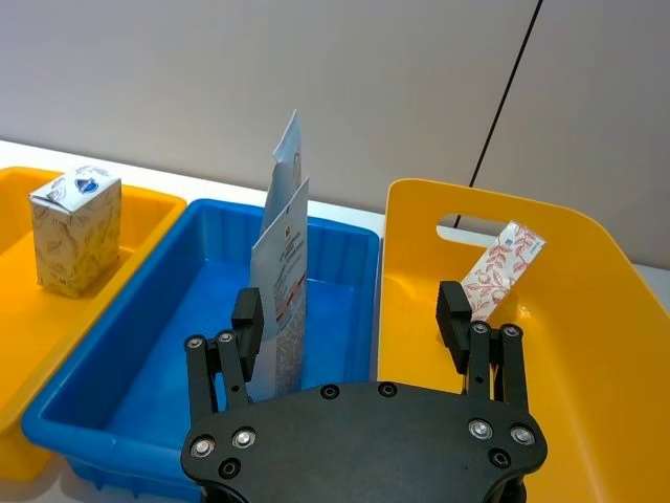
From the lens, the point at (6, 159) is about 526 mm away.
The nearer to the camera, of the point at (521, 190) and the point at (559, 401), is the point at (559, 401).
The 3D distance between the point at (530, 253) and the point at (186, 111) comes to 427 mm.
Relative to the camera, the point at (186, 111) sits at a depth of 514 mm.
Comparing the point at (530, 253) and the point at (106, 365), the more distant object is the point at (530, 253).
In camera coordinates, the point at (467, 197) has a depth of 380 mm.
